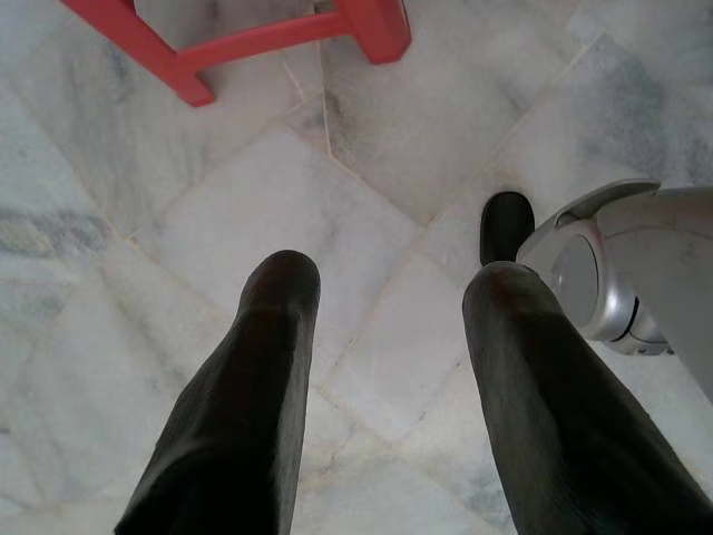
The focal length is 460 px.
Estimate the camera's range to the spot at (75, 496). (in millimeters) Roughly 785 mm.
How far away does the spot at (558, 320) sit from the point where this was shot in millimeters? Roughly 76 mm.
Between the marble floor tiles @ (280, 211) and the spot at (79, 134), how far is it in millimeters? Roughly 345 mm.
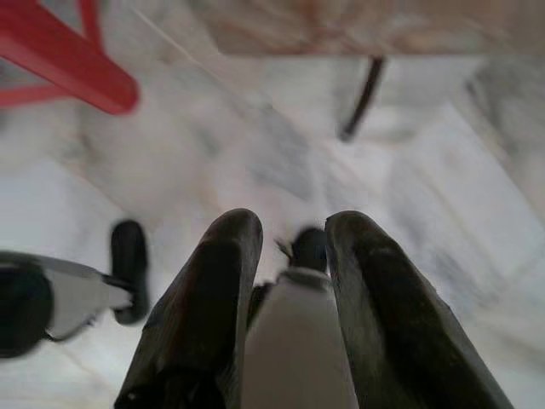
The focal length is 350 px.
Estimate the camera's range to the black worktop leg @ (362, 98). (in millimeters) Roughly 526 mm.
How far away does the red stool leg @ (69, 60) sit from the point where this was shot in millimeters? Roughly 486 mm.
Between the black worktop leg @ (362, 98) and the red stool leg @ (69, 60), how far is it in millimeters? Roughly 436 mm.
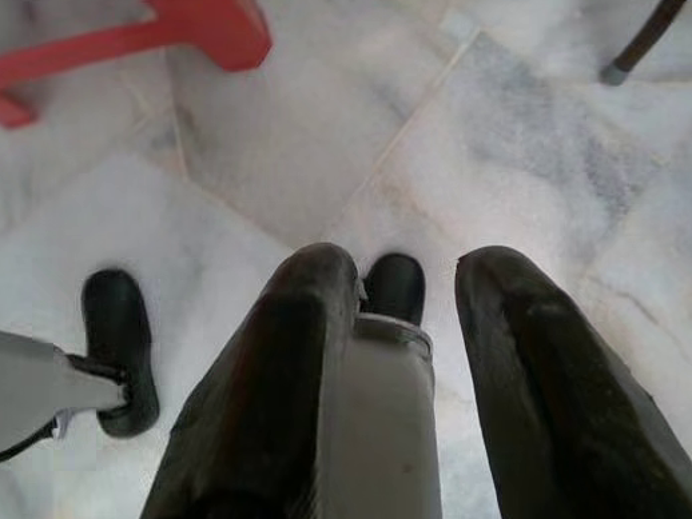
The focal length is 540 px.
Estimate the camera's range to the stool leg @ (202, 10). (in millimeters) Roughly 466 mm.
How far away does the spot at (671, 100) sit from the point where this was shot in millimeters? Roughly 592 mm.
Between the stool leg @ (202, 10) and the spot at (588, 156), how far is it in millimeters? Roughly 447 mm.
